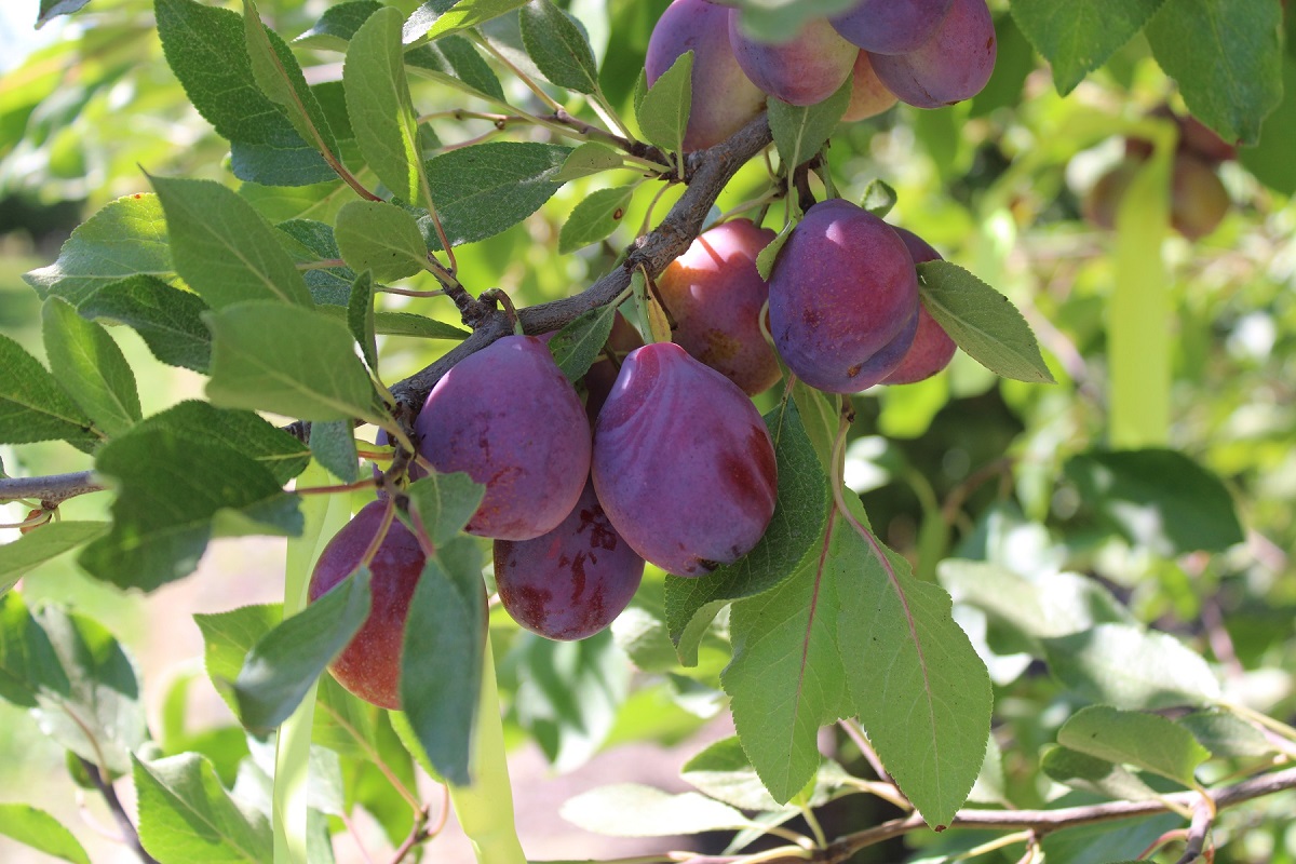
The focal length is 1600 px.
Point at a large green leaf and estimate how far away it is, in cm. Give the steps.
Pixel: (912, 674)
Edge pixels: (851, 495), (955, 811)
Size in pixels = sqrt((955 - 851)^2 + (811 - 495)^2) = 333 px
True size: about 8.0 cm
Depth = focal length * true size / size in pixels = 1600 * 8.0 / 333 = 38.4 cm
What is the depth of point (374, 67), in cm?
35.9
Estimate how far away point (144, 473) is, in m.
0.30
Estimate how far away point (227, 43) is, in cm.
39.9
